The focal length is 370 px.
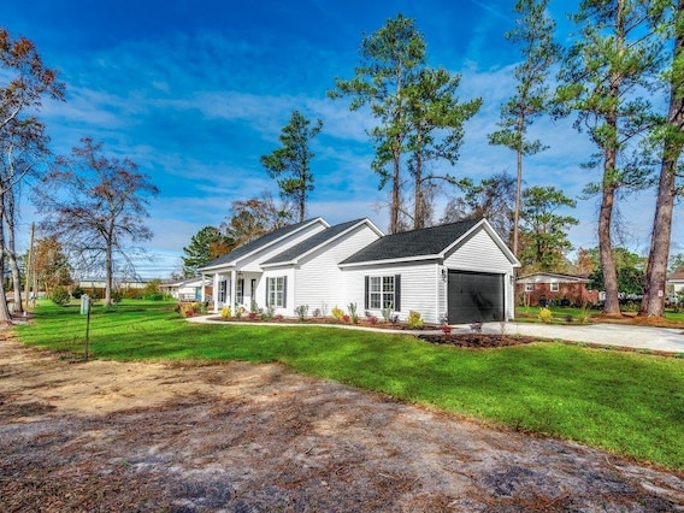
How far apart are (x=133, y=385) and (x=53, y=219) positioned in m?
30.7

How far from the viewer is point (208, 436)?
4600 mm

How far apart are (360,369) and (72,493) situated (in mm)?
5758

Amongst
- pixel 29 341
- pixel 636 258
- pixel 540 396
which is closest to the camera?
pixel 540 396

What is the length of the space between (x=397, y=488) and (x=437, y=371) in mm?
4770

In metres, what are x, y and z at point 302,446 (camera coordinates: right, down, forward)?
(-0.44, 2.15, 4.27)

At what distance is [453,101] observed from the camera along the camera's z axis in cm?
2710

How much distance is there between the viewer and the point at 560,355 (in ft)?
28.5

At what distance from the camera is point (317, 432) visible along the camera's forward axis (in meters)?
4.68

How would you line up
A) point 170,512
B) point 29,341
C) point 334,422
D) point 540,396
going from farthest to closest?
point 29,341 > point 540,396 > point 334,422 > point 170,512

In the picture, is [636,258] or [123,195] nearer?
[123,195]

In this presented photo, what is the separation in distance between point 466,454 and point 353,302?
15.0 m

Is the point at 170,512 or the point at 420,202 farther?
the point at 420,202

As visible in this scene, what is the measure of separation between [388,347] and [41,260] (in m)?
57.2

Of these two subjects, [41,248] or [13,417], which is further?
[41,248]

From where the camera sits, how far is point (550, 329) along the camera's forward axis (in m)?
13.6

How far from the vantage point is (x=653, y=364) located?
25.4ft

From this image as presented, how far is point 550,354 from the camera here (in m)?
8.83

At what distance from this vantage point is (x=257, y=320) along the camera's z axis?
18.4 m

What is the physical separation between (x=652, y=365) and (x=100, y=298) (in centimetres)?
5977

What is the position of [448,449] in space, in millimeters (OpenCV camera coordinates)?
(1206, 2176, 4179)

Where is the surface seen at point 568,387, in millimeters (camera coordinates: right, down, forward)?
(4058, 2329, 6531)

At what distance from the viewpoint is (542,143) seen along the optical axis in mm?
23103
